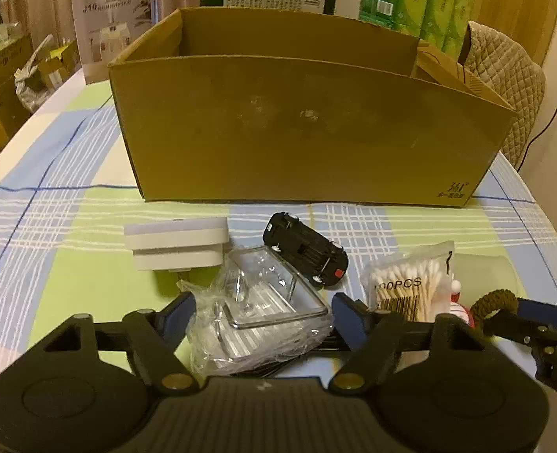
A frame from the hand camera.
If you measured from the camera, how much farther would point (x=433, y=16) be than point (x=25, y=266)? A rough figure will do. Answer: ~8 inches
Tell me how far into the scene point (x=343, y=238) sits, measured from the camera. A rough figure will do. Answer: ~9 inches
What is the distance between the camera and point (x=360, y=19)? A rough figure will do. Answer: ~16 inches
Estimate the distance from the camera to point (x=314, y=267). A rough figure will do. Answer: ~8 inches
Which one is deeper in the image, point (x=503, y=273) or point (x=443, y=273)? Answer: Point (x=503, y=273)
Next, the distance between point (x=503, y=273) and point (x=443, y=273). A rough figure will do. Answer: ~6 inches
